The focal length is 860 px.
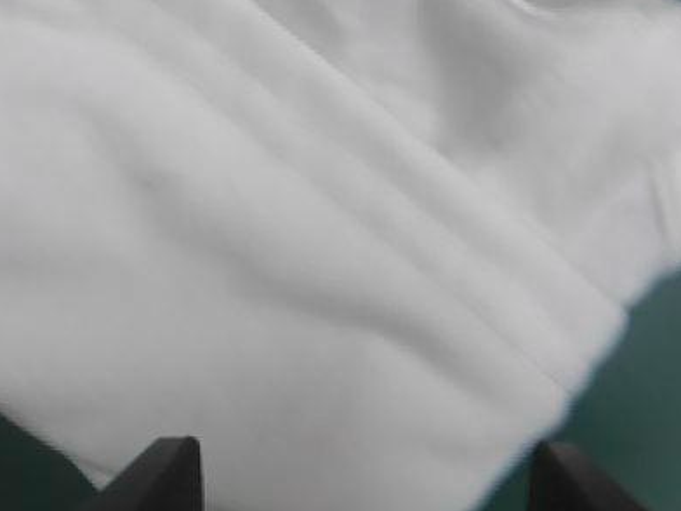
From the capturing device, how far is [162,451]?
113 mm

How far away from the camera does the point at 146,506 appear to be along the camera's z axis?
96mm

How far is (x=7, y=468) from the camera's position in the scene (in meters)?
0.217

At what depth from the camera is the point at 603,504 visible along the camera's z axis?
0.320ft

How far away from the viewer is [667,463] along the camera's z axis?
197 millimetres

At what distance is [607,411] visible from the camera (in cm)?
19.9
